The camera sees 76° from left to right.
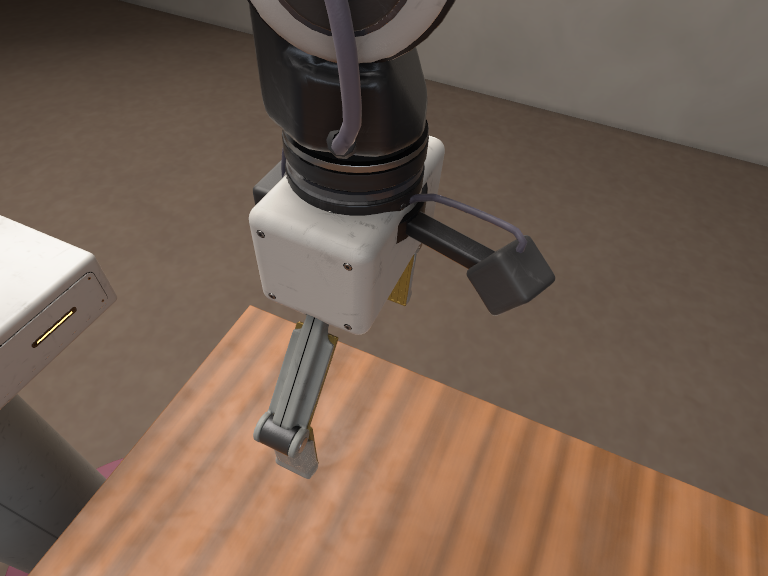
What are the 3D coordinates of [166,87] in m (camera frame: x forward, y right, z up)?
(2.490, -1.096, 1.010)

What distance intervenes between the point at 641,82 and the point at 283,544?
8.149ft

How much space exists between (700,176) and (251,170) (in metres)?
1.972

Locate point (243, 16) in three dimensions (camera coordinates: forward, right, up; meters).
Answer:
(2.877, -0.818, 1.580)

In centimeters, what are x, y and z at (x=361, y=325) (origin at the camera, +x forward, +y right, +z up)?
(23.2, -1.1, -1.8)

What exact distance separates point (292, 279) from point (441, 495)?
0.385 meters

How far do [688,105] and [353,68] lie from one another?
8.629ft

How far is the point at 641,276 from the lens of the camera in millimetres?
1781

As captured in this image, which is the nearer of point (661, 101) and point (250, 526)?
point (250, 526)

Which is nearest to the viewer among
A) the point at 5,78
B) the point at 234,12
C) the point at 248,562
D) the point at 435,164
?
the point at 435,164

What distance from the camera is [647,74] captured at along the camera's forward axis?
7.294 ft

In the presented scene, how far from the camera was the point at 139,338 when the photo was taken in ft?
4.946

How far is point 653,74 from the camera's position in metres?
2.214

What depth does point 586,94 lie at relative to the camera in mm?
2389

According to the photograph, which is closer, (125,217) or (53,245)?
(53,245)

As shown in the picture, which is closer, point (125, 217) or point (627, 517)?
point (627, 517)

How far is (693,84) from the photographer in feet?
7.139

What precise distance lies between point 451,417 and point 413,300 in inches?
42.56

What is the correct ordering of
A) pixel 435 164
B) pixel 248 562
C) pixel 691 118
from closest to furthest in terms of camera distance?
pixel 435 164 → pixel 248 562 → pixel 691 118

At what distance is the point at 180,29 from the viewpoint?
9.636 ft

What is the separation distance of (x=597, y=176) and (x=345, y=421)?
6.496 ft

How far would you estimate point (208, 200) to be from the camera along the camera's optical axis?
1940mm

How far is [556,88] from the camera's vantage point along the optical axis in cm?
242.8
